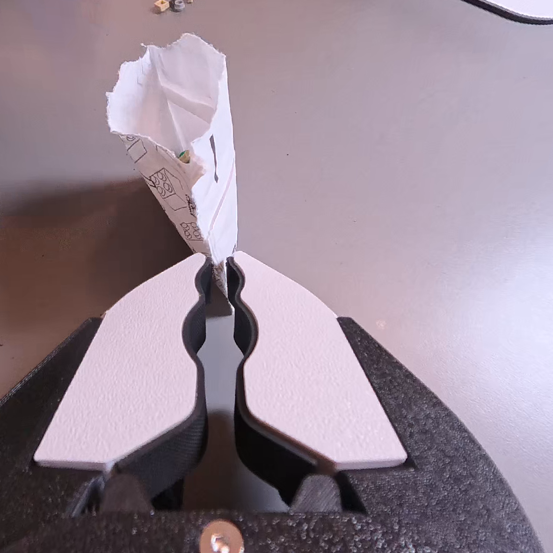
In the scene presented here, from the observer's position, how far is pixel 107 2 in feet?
0.921

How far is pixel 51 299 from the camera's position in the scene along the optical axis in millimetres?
168

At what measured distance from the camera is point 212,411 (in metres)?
0.150

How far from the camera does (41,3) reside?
280 millimetres

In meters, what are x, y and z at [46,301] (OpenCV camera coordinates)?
(-0.113, 0.012, 0.167)

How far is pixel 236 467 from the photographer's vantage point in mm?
141

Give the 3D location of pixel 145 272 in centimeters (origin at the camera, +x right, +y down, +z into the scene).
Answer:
(-6.6, -0.2, 17.7)

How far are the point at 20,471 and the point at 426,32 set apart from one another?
1.045ft

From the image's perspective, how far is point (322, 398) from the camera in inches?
3.00

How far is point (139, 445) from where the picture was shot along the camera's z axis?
0.062 metres

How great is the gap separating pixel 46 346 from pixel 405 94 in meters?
0.242

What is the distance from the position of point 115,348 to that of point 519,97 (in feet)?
0.864

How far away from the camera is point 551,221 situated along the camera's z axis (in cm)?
20.2

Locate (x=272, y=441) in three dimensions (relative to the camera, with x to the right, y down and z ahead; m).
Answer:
(-0.002, 0.030, 0.068)

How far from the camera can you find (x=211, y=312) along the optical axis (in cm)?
16.9
